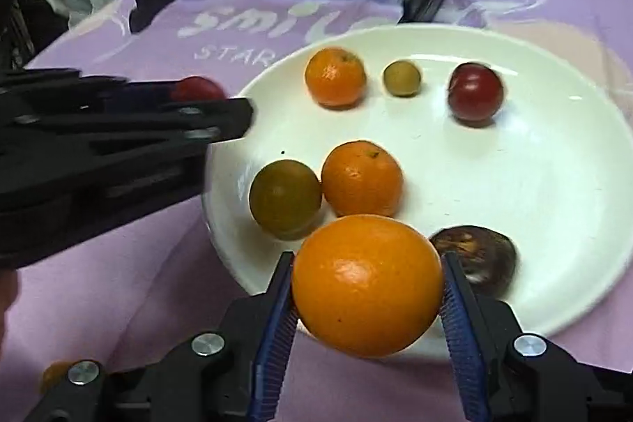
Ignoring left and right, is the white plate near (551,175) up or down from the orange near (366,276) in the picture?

up

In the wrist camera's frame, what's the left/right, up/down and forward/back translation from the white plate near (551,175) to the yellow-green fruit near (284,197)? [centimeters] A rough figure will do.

left by 15cm, down by 1cm, back by 4cm

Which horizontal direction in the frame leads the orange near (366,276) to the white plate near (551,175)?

right

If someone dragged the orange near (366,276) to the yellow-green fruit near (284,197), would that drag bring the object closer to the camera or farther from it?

farther

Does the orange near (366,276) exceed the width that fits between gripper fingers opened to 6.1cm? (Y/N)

N

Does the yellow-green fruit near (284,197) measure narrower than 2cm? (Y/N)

N

